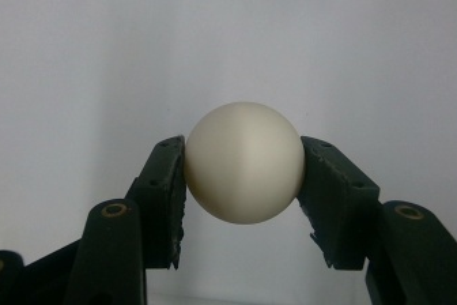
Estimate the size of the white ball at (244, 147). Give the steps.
Real span ≈ 3.5 cm
Edges: (244, 102), (244, 222)
Apparent span = 222 - 102 = 120 px
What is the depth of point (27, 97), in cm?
30.9
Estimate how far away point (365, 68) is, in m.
0.260
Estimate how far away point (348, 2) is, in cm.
26.8
